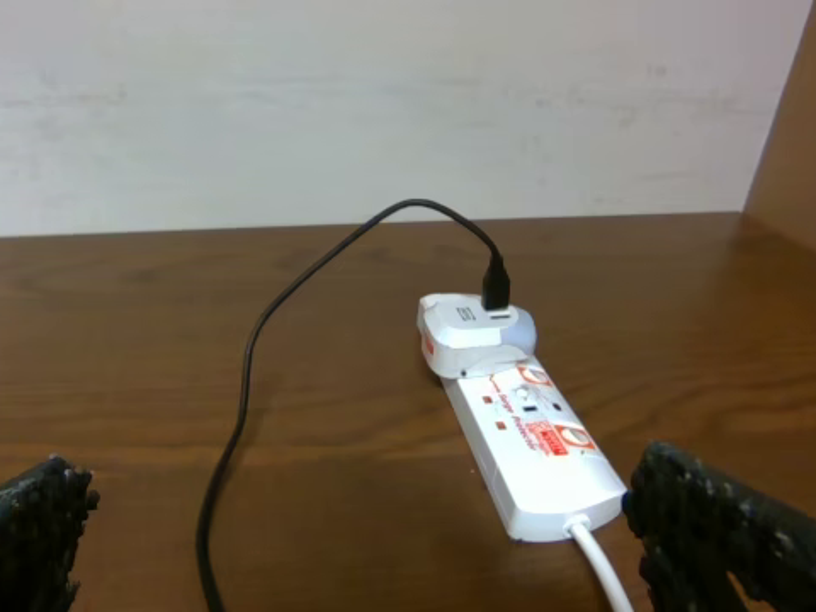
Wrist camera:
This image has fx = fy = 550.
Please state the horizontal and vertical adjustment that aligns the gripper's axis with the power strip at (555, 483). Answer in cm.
Right: 10.8 cm, down: 12.8 cm.
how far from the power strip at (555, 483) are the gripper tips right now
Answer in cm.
Roughly 22.1 cm.
